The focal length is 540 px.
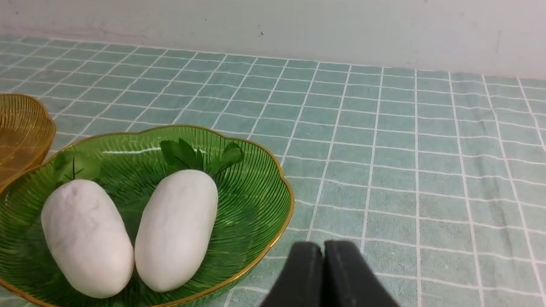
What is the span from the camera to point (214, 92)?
2.426 feet

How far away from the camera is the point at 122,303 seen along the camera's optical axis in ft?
1.371

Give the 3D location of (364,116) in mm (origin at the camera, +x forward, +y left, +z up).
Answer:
(675, -115, 46)

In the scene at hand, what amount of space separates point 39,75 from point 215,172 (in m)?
0.397

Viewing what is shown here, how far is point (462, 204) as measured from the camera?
0.519 m

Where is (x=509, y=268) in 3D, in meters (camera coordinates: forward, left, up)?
(0.445, -0.196, -0.096)

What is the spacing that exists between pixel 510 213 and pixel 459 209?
46 millimetres

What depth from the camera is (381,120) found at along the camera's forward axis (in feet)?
2.182

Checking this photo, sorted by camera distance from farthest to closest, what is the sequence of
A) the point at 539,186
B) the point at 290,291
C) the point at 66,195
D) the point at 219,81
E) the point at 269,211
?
the point at 219,81
the point at 539,186
the point at 269,211
the point at 66,195
the point at 290,291

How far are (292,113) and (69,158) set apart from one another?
27.3 centimetres

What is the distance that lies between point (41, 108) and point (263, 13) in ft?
1.136

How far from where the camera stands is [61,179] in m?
0.513

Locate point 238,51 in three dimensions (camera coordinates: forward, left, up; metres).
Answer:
(0.855, 0.054, 0.160)

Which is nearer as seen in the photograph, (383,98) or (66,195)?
(66,195)

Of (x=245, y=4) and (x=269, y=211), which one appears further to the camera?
(x=245, y=4)

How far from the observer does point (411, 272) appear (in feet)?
1.461

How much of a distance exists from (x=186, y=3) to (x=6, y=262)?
507 millimetres

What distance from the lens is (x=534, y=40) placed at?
73.5 centimetres

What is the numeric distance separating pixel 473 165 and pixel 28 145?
47.4 cm

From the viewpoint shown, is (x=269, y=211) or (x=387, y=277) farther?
(x=269, y=211)

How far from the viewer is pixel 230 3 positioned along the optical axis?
817 millimetres

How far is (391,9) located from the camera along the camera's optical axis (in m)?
0.761

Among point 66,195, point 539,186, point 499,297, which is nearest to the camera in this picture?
point 499,297
